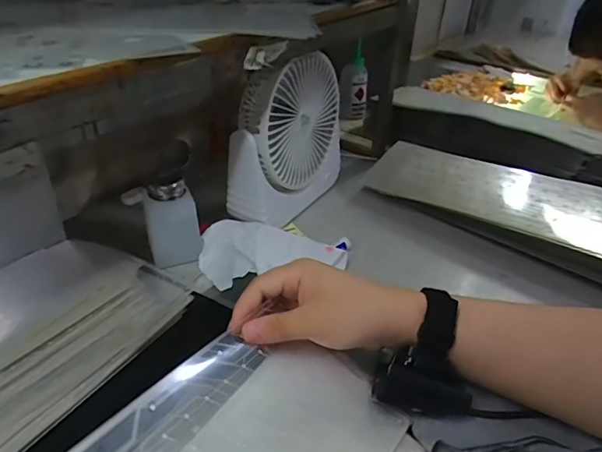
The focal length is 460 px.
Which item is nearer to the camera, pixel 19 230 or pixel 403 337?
pixel 403 337

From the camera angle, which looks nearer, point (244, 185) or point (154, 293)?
point (154, 293)

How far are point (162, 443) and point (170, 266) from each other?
252mm

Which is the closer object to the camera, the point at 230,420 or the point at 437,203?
the point at 230,420

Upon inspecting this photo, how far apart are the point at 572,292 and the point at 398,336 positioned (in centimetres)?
27.4

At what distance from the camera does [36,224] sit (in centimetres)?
48.1

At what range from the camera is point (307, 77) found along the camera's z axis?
1.781ft

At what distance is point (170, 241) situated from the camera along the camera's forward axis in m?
0.526

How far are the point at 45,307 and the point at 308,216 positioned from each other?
34.7 centimetres

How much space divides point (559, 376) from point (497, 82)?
45.18 inches

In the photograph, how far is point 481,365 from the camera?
35.9 cm

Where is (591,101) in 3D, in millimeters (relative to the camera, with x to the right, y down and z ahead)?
(670, -287, 1071)

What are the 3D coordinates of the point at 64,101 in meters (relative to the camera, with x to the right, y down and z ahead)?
(-0.146, -0.077, 0.287)

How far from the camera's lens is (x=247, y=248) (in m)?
0.530

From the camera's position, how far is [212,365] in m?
0.347

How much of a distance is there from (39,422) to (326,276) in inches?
9.56

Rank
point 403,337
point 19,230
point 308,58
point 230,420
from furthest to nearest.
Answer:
1. point 308,58
2. point 19,230
3. point 403,337
4. point 230,420

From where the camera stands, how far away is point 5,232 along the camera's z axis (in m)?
0.453

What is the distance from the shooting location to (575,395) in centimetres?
34.6

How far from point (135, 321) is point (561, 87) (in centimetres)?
120.0

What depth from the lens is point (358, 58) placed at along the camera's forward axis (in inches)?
35.09

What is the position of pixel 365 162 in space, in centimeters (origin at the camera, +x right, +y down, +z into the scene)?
(10.9, -10.7, 78.0)

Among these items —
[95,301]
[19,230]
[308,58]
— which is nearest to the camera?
[95,301]
